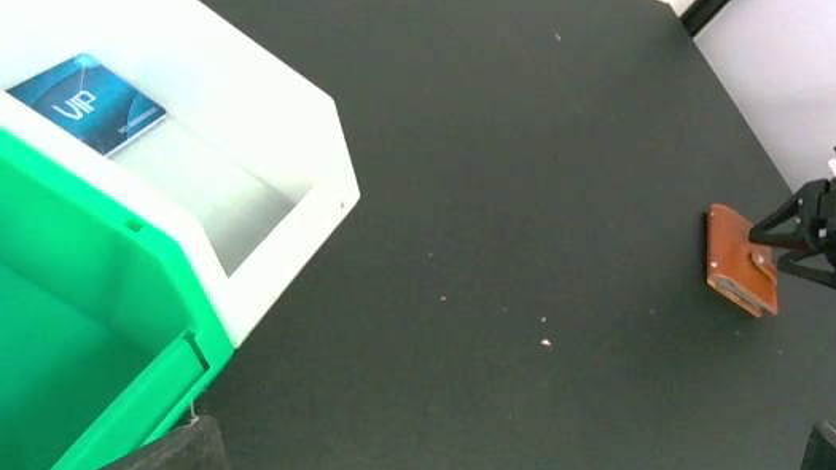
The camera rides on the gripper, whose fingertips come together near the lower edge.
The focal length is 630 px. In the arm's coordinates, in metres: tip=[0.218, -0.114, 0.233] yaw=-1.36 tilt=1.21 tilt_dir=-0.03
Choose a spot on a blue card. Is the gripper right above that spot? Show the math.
Blue card: at (80, 93)
Going straight down, the gripper lands: below the image
Gap right in the image ~ -0.140 m
Gap up in the image ~ 0.230 m
Image right, in the arm's axes = (cos(yaw), sin(yaw)) = (cos(-1.36), sin(-1.36)) = (0.209, -0.978)
Image up, in the arm's axes = (-sin(yaw), cos(yaw)) = (0.978, 0.209)
Move = gap right * image right + gap up * image up = -0.140 * (0.209, -0.978) + 0.230 * (0.978, 0.209) = (0.196, 0.185) m
Target = tip + move = (0.218, -0.114) + (0.196, 0.185) = (0.414, 0.071) m
Length of the move = sqrt(0.196**2 + 0.185**2) = 0.270 m
Lined up (within 0.02 m)? 0.270 >= 0.02, so no
